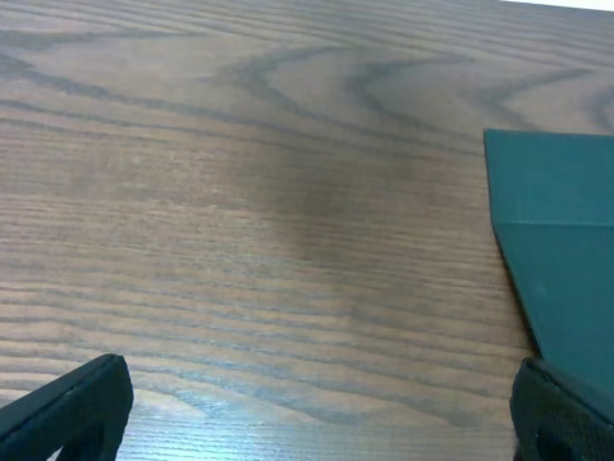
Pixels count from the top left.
Query: Which is nearest the camera out of the spot at pixel (x=535, y=145) and the spot at pixel (x=264, y=421)?
Result: the spot at pixel (x=264, y=421)
Query: How much distance lies between the spot at pixel (x=140, y=274) and the spot at pixel (x=169, y=32), point to point? A rough figure will do.
Result: 198 mm
Query: Is the spot at pixel (x=140, y=274) less than 140 mm away from where the picture was taken? True or false?
Result: false
Query: What's the distance to the spot at pixel (x=356, y=368) from the camera position? A rough figure will do.
Result: 281 mm
